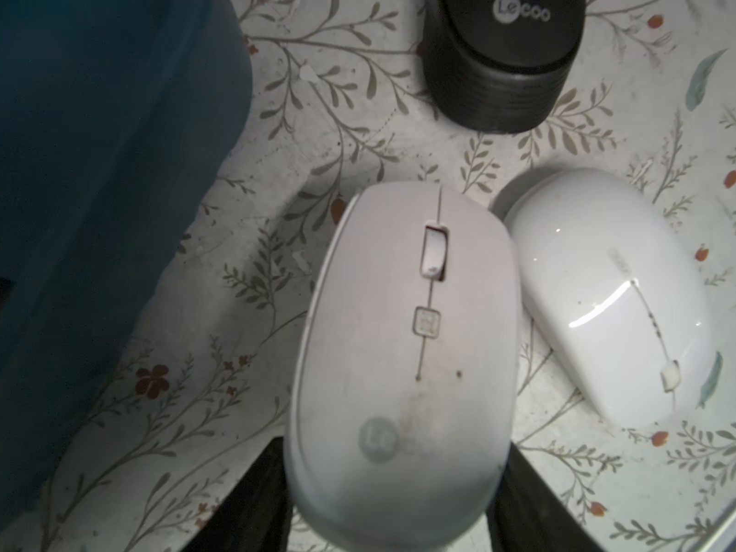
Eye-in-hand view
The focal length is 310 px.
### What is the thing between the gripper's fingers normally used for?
Moving a computer's pointer and clicking

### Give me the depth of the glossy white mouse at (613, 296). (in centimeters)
Looks like 10.5 centimetres.

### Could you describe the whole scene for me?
Two white computer mice are in view, one held between dark gripper fingers and a shinier one to its right. A black cylindrical object marked Lecoo sits at the top, and a large dark blue object fills the left side. The surface below is pale and printed with leafy sprigs and small reddish flowers.

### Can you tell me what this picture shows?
A gripper holds a white computer mouse above a floral-patterned surface, with another white mouse and a black cylindrical object nearby.

